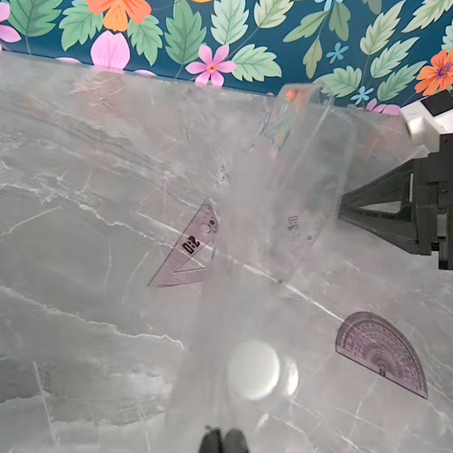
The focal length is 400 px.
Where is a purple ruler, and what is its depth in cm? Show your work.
Location: (369, 340)
Edges: (341, 325), (423, 369)
Size in pixels = sqrt((423 - 341)^2 + (369 - 325)^2) = 93 px
Physical size ≈ 9.3 cm
Depth = focal length * physical size / size in pixels = 400 * 9.3 / 93 = 40.0 cm
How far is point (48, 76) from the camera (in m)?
0.395
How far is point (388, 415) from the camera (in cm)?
34.4
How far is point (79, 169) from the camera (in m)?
0.353
